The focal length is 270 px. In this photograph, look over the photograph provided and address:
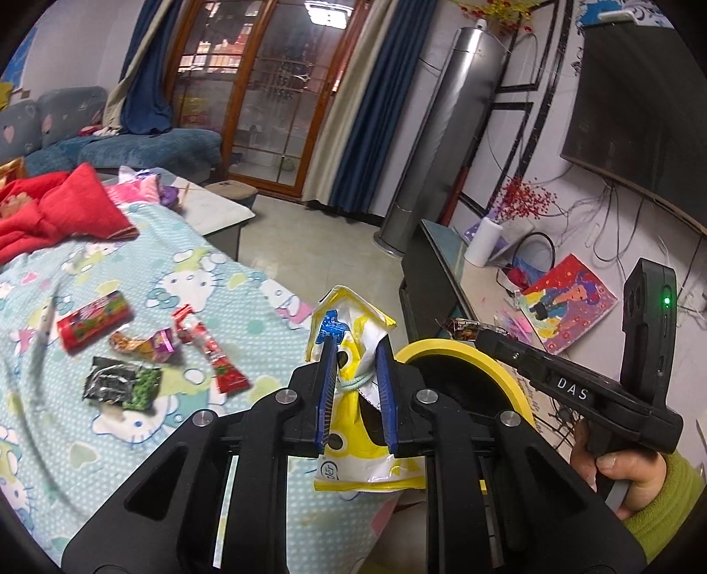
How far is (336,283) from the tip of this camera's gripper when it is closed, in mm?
1316

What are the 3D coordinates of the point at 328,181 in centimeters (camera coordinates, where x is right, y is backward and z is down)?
(-18.8, -197.2, -75.8)

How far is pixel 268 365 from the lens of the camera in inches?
9.58

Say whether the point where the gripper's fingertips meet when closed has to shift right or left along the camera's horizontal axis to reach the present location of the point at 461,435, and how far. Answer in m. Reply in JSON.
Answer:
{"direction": "right", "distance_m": 0.028}

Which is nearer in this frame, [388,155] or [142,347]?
[142,347]

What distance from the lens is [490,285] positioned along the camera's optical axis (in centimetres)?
93.7

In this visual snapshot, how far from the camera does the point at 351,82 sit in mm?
1551

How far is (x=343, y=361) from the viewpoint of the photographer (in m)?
0.12

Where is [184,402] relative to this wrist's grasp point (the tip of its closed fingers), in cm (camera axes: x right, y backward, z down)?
(-14.5, -5.4, 7.0)

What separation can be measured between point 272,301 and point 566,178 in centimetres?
121.9

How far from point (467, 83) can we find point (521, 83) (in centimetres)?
37.6

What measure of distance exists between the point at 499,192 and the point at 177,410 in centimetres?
165.6

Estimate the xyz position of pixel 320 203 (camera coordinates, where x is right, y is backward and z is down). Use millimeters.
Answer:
(-276, -2202, -648)

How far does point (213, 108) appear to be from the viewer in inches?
73.76

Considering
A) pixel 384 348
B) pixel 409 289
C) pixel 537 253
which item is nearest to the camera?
pixel 384 348

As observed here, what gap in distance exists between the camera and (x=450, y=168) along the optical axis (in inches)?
66.14

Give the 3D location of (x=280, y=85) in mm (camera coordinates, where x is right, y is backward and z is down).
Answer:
(-624, -1845, -1686)

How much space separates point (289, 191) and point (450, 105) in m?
1.48

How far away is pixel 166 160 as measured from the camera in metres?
1.22

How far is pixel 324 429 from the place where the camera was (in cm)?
6.7

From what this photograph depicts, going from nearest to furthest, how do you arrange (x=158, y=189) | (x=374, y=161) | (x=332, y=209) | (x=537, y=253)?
(x=158, y=189) < (x=537, y=253) < (x=374, y=161) < (x=332, y=209)

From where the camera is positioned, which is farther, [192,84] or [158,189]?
[192,84]

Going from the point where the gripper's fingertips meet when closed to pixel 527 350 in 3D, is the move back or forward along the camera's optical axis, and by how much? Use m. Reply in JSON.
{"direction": "forward", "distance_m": 0.020}

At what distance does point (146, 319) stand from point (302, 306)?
0.19m

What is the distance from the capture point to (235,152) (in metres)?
2.16

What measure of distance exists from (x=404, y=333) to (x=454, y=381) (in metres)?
0.80

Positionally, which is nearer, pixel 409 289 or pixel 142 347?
pixel 142 347
